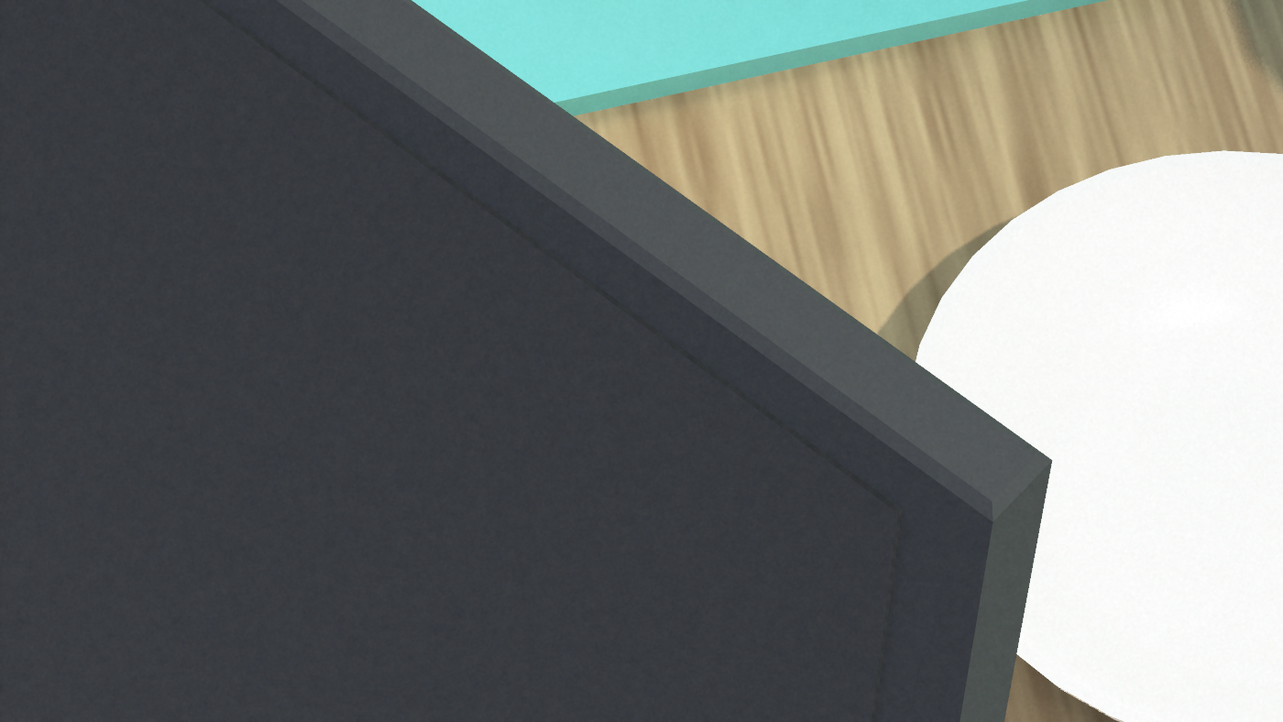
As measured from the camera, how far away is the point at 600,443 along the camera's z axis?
406mm

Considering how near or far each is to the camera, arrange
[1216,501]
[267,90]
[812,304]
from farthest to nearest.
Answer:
[1216,501], [267,90], [812,304]

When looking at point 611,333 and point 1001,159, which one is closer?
point 611,333

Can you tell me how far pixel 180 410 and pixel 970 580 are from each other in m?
0.128

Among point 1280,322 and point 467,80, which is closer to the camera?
point 467,80

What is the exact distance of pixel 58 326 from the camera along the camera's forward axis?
1.585ft

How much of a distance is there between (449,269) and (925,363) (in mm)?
514

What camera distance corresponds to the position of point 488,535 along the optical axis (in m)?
0.439

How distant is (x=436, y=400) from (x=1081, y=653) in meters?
0.488

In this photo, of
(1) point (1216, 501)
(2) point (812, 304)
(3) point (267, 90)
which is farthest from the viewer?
(1) point (1216, 501)

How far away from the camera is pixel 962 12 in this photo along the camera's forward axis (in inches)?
39.01

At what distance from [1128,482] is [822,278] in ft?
0.273

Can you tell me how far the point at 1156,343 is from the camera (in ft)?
3.101

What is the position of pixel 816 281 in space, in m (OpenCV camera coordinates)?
(0.038, -0.017, 0.959)

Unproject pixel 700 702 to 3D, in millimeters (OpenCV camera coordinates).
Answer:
(6, 33, 430)

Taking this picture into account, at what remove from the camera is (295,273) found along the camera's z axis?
42.8 cm

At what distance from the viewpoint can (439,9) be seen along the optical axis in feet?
3.244

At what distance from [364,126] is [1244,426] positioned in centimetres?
56.3

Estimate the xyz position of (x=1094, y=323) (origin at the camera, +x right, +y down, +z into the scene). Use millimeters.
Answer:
(97, -8, 942)

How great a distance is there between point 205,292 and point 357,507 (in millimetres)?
29

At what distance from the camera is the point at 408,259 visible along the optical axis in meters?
0.408

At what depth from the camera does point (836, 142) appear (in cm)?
97.9
